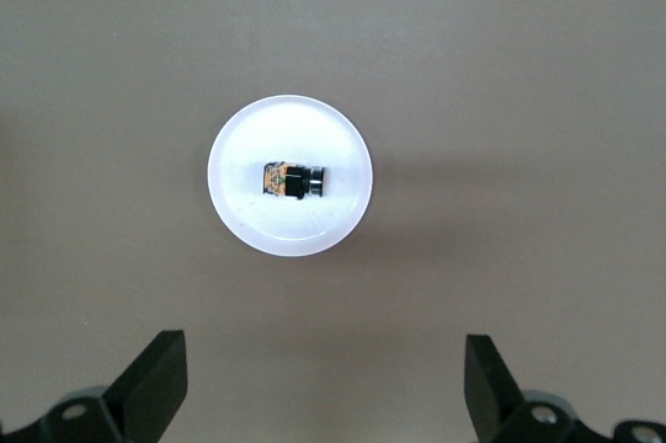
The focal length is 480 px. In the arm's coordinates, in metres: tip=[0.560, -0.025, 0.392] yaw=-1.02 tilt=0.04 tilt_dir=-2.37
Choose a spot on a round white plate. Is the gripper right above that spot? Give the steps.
Round white plate: pixel (293, 128)
Spot straight below the gripper: (345, 174)
Offset right in the image ≈ -0.058 m
Offset up in the image ≈ 0.052 m
Image right, in the arm's axes = (cos(yaw), sin(yaw)) = (cos(-1.02), sin(-1.02)) = (0.523, -0.852)
Image up, in the arm's axes = (-sin(yaw), cos(yaw)) = (0.852, 0.523)
Move = offset right · image right + offset up · image up = -0.058 · (0.523, -0.852) + 0.052 · (0.852, 0.523) = (0.014, 0.077) m
Goal = tip + move = (0.560, -0.025) + (0.014, 0.077) = (0.574, 0.052) m
Distance to move = √(0.014² + 0.077²) = 0.078 m
Lined up (within 0.02 m)? 0.078 ≥ 0.02, so no
